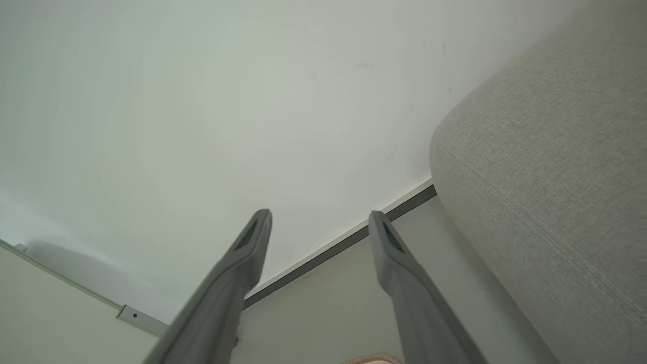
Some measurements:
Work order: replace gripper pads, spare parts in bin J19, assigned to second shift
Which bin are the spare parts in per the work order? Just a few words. bin J19
Looking at this photo, is the spot at [156, 231] or the spot at [162, 108] farther from where the picture was taken? the spot at [156, 231]
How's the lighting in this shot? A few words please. dim, soft and even
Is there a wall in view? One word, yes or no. Yes
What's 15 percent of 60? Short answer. 9
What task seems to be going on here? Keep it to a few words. unclear; open gripper, nothing held
